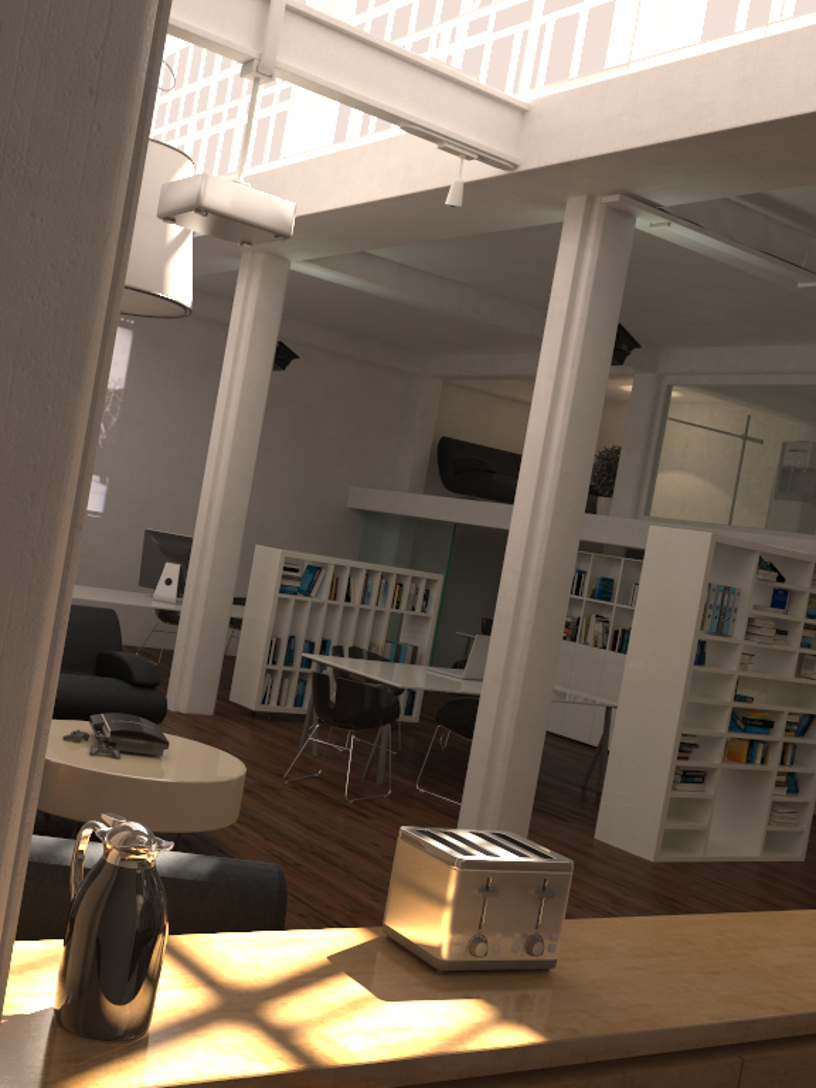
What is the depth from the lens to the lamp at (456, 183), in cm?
889.8
